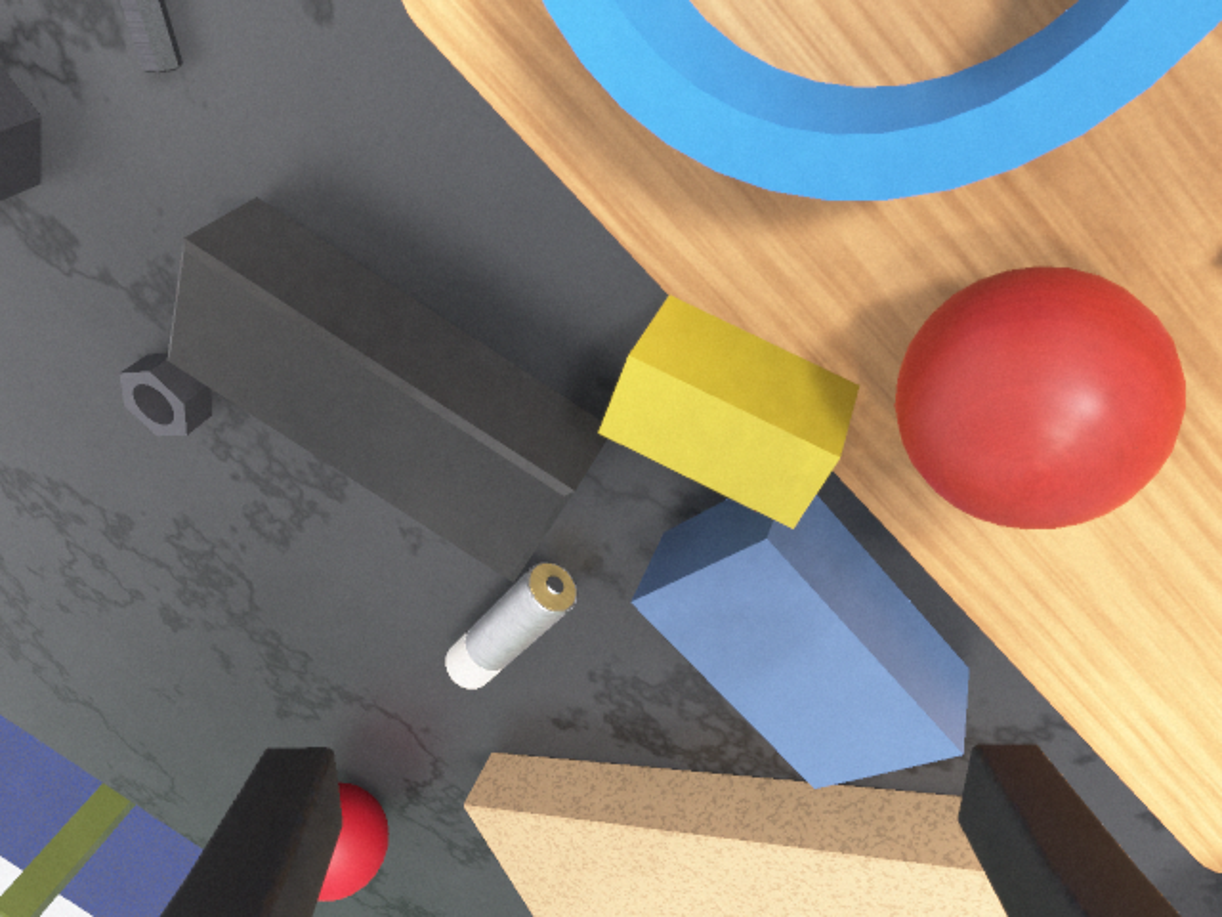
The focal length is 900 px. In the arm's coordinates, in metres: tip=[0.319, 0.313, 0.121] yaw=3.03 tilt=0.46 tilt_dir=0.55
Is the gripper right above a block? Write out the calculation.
Block: pixel (732, 411)
Where the gripper would land: (779, 446)
Offset right in the image ≈ -0.007 m
Offset up in the image ≈ 0.022 m
Image right, in the arm's axes = (cos(yaw), sin(yaw)) = (cos(3.03), sin(3.03)) = (-0.994, 0.111)
Image up, in the arm's axes = (-sin(yaw), cos(yaw)) = (-0.111, -0.994)
Move = offset right * image right + offset up * image up = -0.007 * (-0.994, 0.111) + 0.022 * (-0.111, -0.994) = (0.005, -0.023) m
Target = tip + move = (0.319, 0.313) + (0.005, -0.023) = (0.324, 0.290) m
Distance to move = sqrt(0.005^2 + (-0.023)^2) = 0.024 m
Lined up (within 0.02 m)? 0.024 >= 0.02, so no
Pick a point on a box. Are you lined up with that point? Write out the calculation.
Box: pixel (720, 845)
Where the gripper would land: (779, 446)
Offset right in the image ≈ 0.005 m (measured parallel to the ground, though from here the point appears left of the landing spot)
Offset up in the image ≈ -0.116 m
Image right, in the arm's axes = (cos(yaw), sin(yaw)) = (cos(3.03), sin(3.03)) = (-0.994, 0.111)
Image up, in the arm's axes = (-sin(yaw), cos(yaw)) = (-0.111, -0.994)
Move = offset right * image right + offset up * image up = 0.005 * (-0.994, 0.111) + (-0.116) * (-0.111, -0.994) = (0.008, 0.116) m
Target = tip + move = (0.319, 0.313) + (0.008, 0.116) = (0.327, 0.429) m
Distance to move = sqrt(0.008^2 + 0.116^2) = 0.116 m
Lined up (within 0.02 m)? 0.116 >= 0.02, so no
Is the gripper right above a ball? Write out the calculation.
Ball: pixel (1039, 398)
Where the gripper would land: (779, 446)
Offset right in the image ≈ 0.036 m
Offset up in the image ≈ 0.044 m
Image right, in the arm's axes = (cos(yaw), sin(yaw)) = (cos(3.03), sin(3.03)) = (-0.994, 0.111)
Image up, in the arm's axes = (-sin(yaw), cos(yaw)) = (-0.111, -0.994)
Move = offset right * image right + offset up * image up = 0.036 * (-0.994, 0.111) + 0.044 * (-0.111, -0.994) = (-0.041, -0.040) m
Target = tip + move = (0.319, 0.313) + (-0.041, -0.040) = (0.278, 0.273) m
Distance to move = sqrt((-0.041)^2 + (-0.040)^2) = 0.057 m
Lined up (within 0.02 m)? 0.057 >= 0.02, so no
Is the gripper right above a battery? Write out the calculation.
Battery: pixel (512, 625)
Where the gripper would land: (779, 446)
Offset right in the image ≈ -0.056 m
Offset up in the image ≈ -0.063 m
Image right, in the arm's axes = (cos(yaw), sin(yaw)) = (cos(3.03), sin(3.03)) = (-0.994, 0.111)
Image up, in the arm's axes = (-sin(yaw), cos(yaw)) = (-0.111, -0.994)
Move = offset right * image right + offset up * image up = -0.056 * (-0.994, 0.111) + (-0.063) * (-0.111, -0.994) = (0.063, 0.056) m
Target = tip + move = (0.319, 0.313) + (0.063, 0.056) = (0.382, 0.369) m
Distance to move = sqrt(0.063^2 + 0.056^2) = 0.084 m
Lined up (within 0.02 m)? 0.084 >= 0.02, so no
